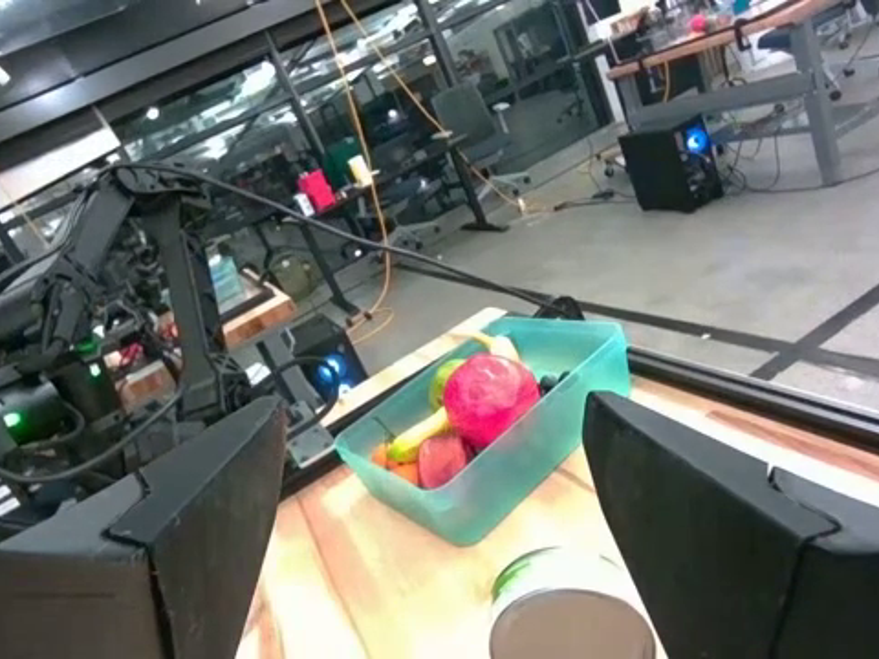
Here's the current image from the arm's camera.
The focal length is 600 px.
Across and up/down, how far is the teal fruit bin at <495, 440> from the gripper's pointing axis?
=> Move 2.8 in right and 7.6 in down.
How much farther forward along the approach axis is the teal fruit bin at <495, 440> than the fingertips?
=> The teal fruit bin at <495, 440>: 12.2 in.
